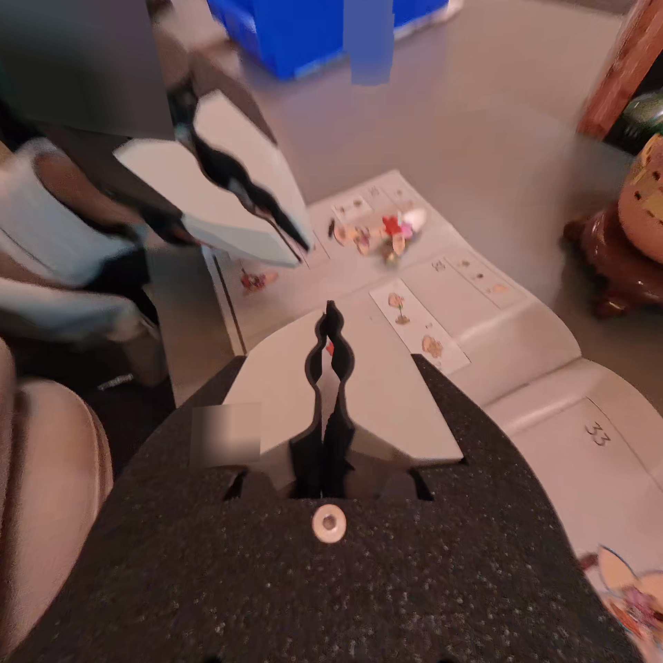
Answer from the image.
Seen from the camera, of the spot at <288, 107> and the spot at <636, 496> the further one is the spot at <288, 107>.
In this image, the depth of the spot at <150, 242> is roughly 250 mm.
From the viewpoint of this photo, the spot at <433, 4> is 371 mm away.
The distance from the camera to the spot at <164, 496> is 57 mm.
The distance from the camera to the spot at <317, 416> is 74 mm.
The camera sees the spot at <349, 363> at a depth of 92 mm.
